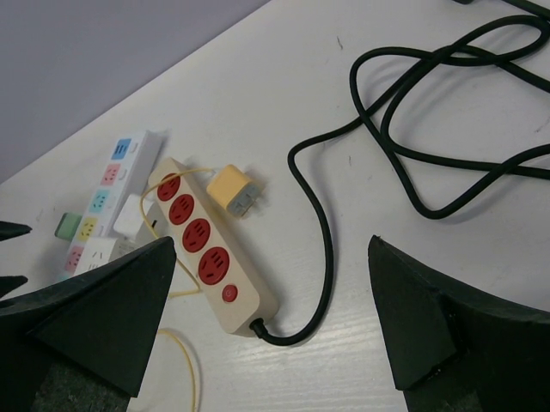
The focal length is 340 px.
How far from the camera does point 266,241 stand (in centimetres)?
33.5

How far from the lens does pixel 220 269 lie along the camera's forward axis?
311 mm

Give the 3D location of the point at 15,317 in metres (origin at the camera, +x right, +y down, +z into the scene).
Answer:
(-0.052, 0.022, 0.065)

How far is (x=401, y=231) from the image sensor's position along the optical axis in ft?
0.888

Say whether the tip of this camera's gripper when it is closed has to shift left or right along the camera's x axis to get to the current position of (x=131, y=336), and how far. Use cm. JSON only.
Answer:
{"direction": "left", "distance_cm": 4.4}

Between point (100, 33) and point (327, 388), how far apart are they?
0.577m

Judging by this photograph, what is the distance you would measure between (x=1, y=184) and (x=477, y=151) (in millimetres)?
982

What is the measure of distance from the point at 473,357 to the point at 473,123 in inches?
10.14

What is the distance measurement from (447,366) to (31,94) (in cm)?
75.4

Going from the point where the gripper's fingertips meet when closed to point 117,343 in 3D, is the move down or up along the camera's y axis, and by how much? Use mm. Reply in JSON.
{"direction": "down", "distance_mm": 23}

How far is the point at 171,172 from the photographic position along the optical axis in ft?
1.350

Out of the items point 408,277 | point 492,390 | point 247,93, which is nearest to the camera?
point 492,390

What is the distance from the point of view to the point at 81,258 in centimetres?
38.7

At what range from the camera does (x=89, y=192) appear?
0.560 m

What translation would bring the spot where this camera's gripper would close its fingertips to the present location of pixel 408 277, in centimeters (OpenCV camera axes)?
(4.3, 0.3, -4.8)

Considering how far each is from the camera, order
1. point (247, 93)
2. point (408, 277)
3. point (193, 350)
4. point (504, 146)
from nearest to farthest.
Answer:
point (408, 277) < point (504, 146) < point (193, 350) < point (247, 93)

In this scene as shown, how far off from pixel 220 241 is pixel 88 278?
231 millimetres

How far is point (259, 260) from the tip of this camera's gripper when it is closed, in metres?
0.186

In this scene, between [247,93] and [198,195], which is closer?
[198,195]

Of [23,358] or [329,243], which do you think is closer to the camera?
[23,358]

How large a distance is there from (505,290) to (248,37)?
452 millimetres

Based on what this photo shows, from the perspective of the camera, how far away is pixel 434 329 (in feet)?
0.275

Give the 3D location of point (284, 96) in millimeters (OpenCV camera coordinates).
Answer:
(2, -129, 405)

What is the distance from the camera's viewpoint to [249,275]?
29.8 cm

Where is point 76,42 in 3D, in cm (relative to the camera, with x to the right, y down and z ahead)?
(-32.3, -25.5, 52.7)

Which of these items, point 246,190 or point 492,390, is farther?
point 246,190

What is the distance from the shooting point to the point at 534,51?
26.8 centimetres
